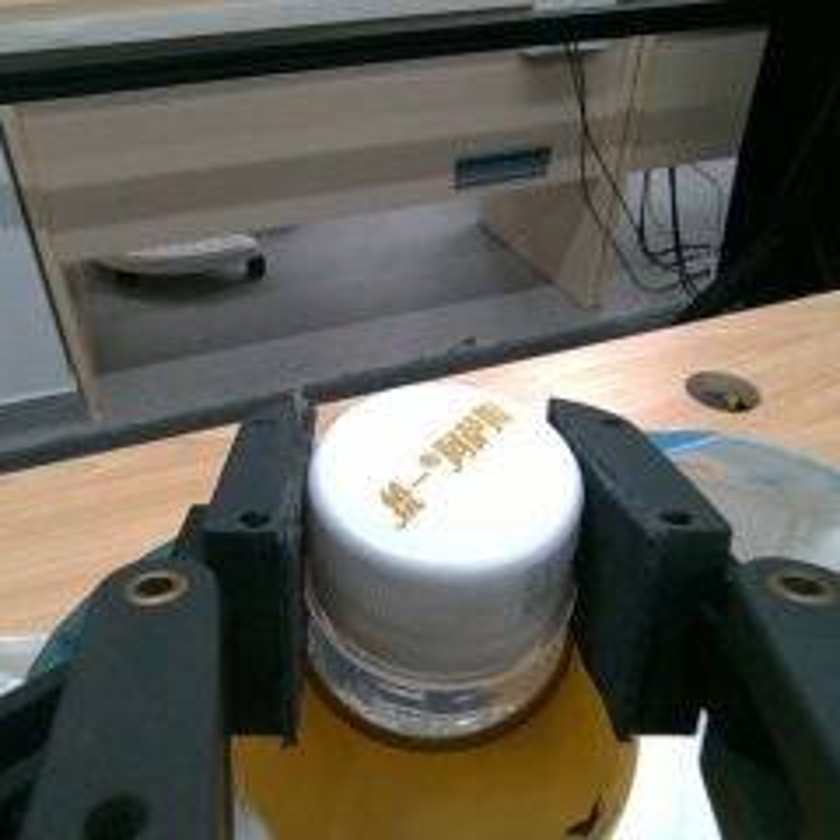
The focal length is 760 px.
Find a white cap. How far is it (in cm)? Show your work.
Position in the image: (446, 481)
Edges: (444, 386), (444, 677)
Apparent span = 677 − 386 = 291 px
Actual span ≈ 3.6 cm
Depth = focal length × actual span ÷ apparent span = 760 × 3.6 ÷ 291 = 9.4 cm
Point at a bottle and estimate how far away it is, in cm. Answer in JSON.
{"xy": [460, 747], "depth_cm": 8.8}
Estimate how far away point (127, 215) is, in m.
1.370
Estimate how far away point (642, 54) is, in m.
1.489
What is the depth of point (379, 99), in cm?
139.1
